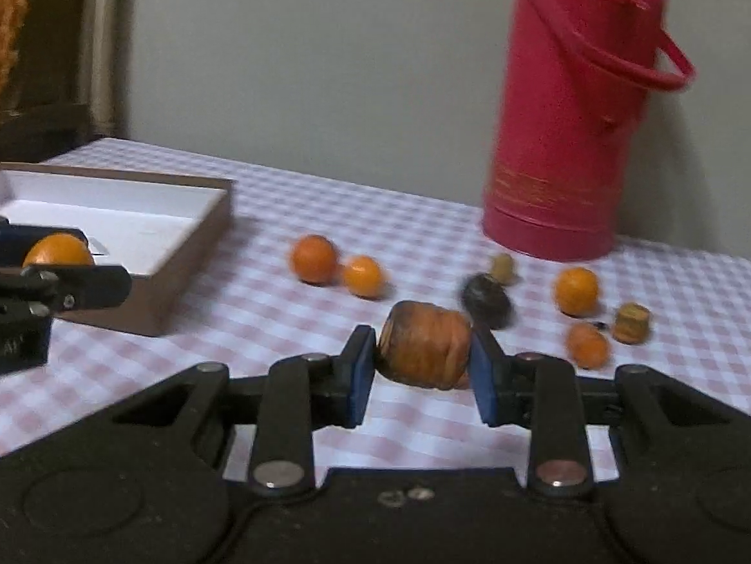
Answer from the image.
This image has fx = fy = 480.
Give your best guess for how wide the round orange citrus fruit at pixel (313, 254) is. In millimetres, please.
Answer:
38 mm
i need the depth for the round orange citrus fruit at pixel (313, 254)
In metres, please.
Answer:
0.366 m
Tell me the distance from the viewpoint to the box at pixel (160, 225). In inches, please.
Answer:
16.8 in
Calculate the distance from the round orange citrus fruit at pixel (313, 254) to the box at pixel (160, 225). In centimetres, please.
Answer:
18.8 cm
